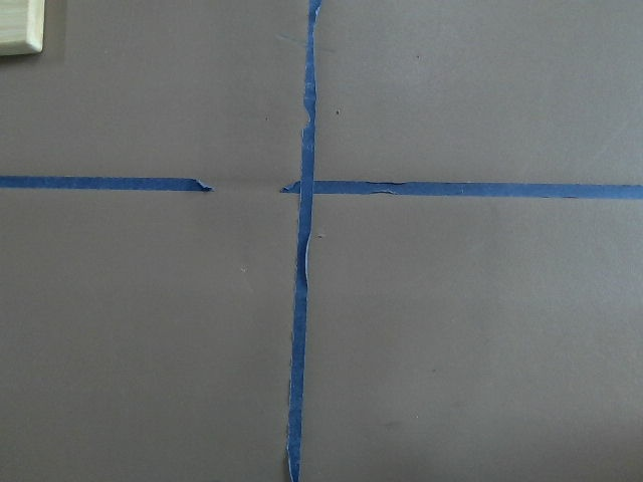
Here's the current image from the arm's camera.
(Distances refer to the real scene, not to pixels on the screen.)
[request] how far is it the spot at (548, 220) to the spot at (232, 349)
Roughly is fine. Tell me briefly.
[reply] It's about 25 centimeters.
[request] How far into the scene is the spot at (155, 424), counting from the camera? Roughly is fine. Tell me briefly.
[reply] It's about 35 centimeters away.
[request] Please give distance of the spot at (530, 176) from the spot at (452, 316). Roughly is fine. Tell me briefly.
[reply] Best guess: 12 centimeters.
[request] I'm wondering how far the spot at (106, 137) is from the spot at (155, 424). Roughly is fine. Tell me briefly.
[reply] They're about 23 centimeters apart.
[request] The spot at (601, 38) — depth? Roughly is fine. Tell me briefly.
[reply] 34 centimeters, roughly.
